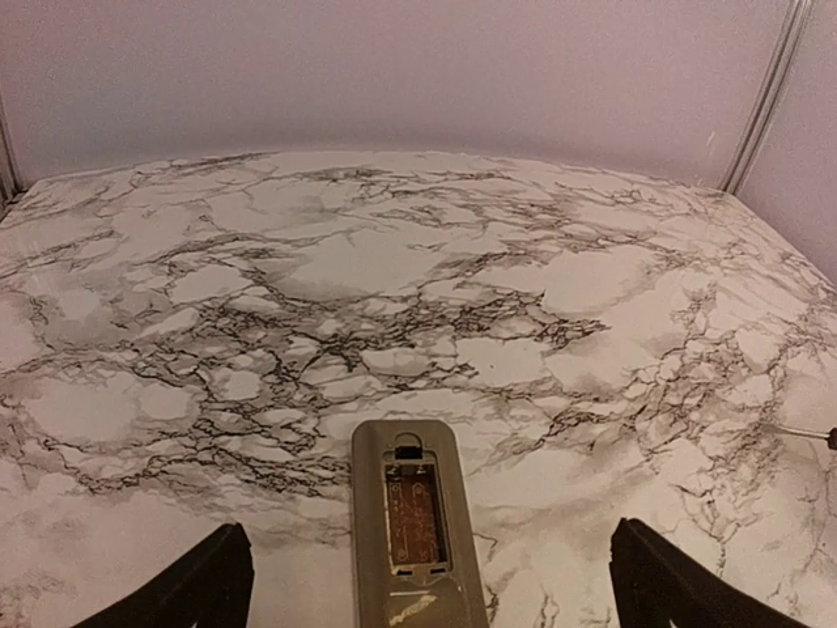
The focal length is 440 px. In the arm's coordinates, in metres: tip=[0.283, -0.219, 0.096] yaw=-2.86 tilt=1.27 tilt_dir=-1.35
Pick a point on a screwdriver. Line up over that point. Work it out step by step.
Screwdriver: at (791, 431)
Where the gripper would land: (398, 609)
Gap right in the picture: about 0.303 m
Gap up in the picture: about 0.103 m
Picture right, in the arm's axes = (cos(yaw), sin(yaw)) = (cos(-2.86), sin(-2.86)) = (-0.961, -0.278)
Picture up, in the arm's axes = (-sin(yaw), cos(yaw)) = (0.278, -0.961)
Move = gap right * picture right + gap up * picture up = 0.303 * (-0.961, -0.278) + 0.103 * (0.278, -0.961) = (-0.263, -0.183) m
Target = tip + move = (0.283, -0.219) + (-0.263, -0.183) = (0.020, -0.402) m
Length of the move = sqrt((-0.263)^2 + (-0.183)^2) = 0.320 m
Lined up already (within 0.02 m)? 0.320 >= 0.02, so no
